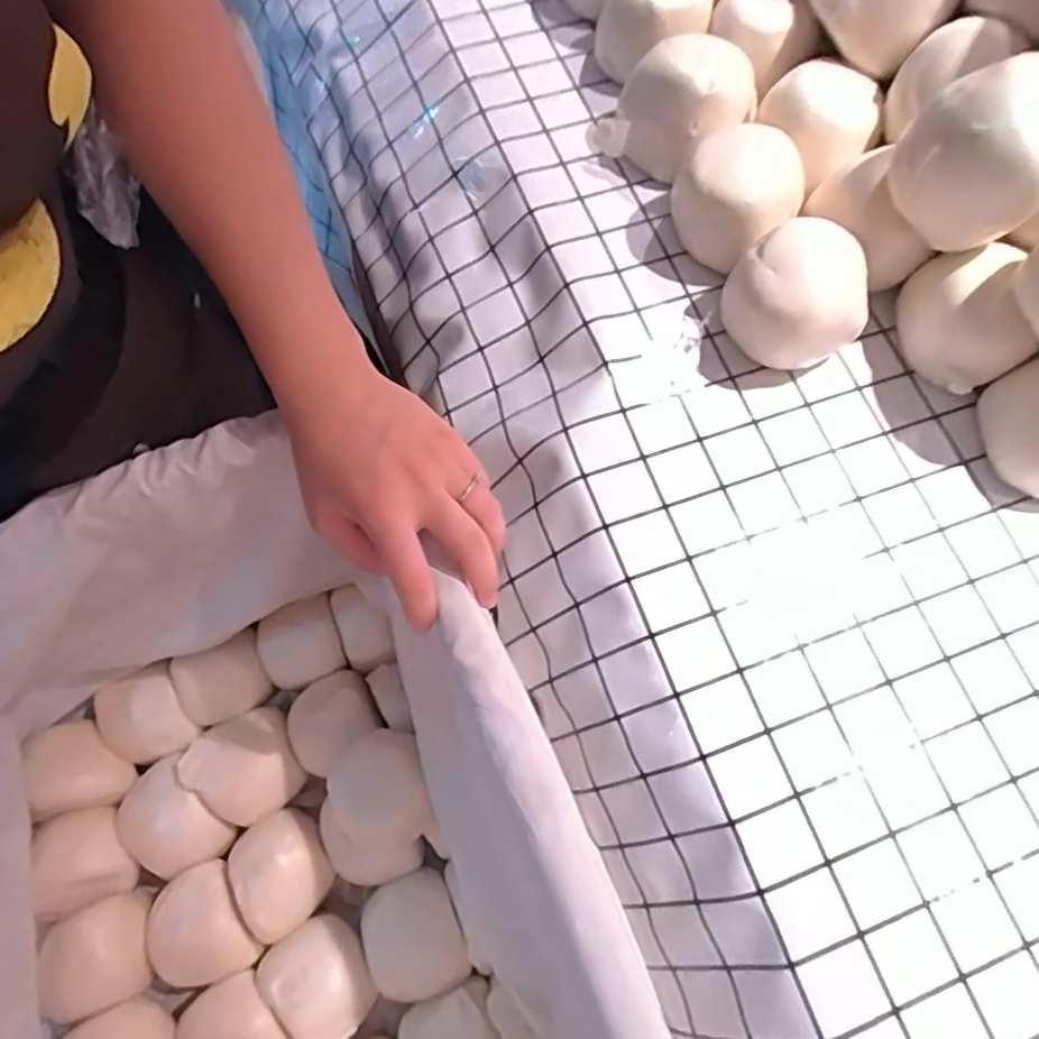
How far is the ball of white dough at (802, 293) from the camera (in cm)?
43.3
